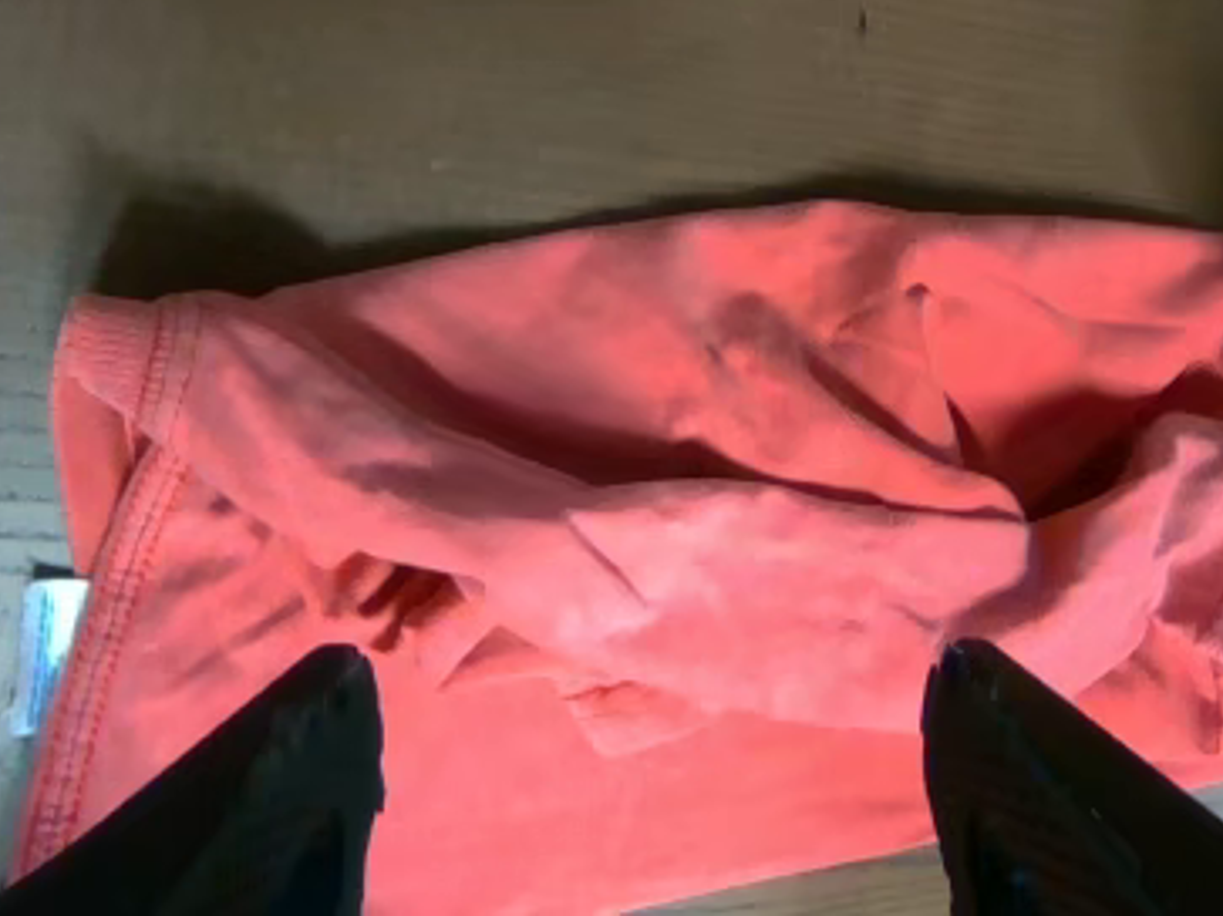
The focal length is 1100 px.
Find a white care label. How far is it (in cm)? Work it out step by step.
Position in the image: (52, 607)
Edges: (20, 735), (59, 581)
Span in pixels = sqrt((59 - 20)^2 + (735 - 581)^2) = 159 px
Physical span ≈ 3.4 cm
Distance = focal length * physical span / span in pixels = 1100 * 3.4 / 159 = 23.5 cm
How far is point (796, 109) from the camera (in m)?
0.279
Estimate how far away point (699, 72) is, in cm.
26.8
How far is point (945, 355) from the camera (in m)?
0.279
